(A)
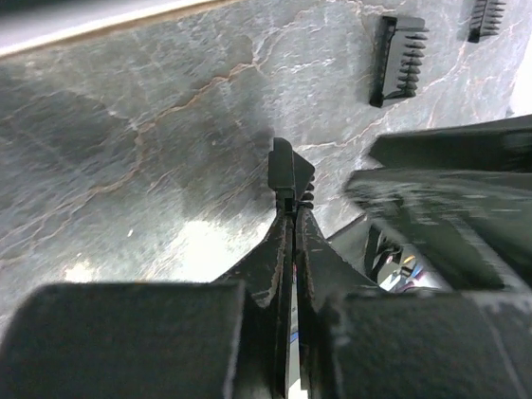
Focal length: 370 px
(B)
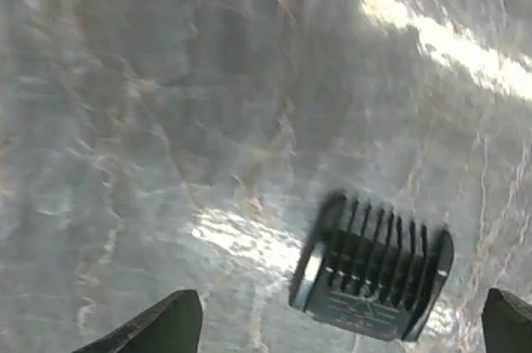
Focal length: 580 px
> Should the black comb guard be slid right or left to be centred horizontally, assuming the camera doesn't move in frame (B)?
left
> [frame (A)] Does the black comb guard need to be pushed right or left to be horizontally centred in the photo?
left
